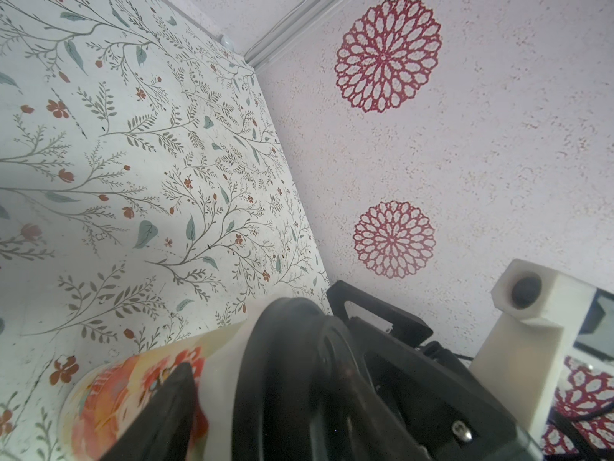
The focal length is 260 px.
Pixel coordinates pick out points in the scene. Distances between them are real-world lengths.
point-to-point distance the spot at [101, 311]–the spot at [280, 116] - 63.1 cm.
real distance the spot at [550, 13] to the spot at [500, 242] - 37.0 cm.
the spot at [43, 406] → the spot at [350, 63] length - 71.5 cm.
the spot at [280, 116] behind the spot at [0, 319] (depth) - 56.7 cm.
deeper object, the spot at [101, 311] vs the spot at [550, 13] - The spot at [550, 13].
farther of the spot at [500, 242] and the spot at [43, 406] - The spot at [500, 242].
camera-to-spot at [350, 63] distance - 61.5 cm.
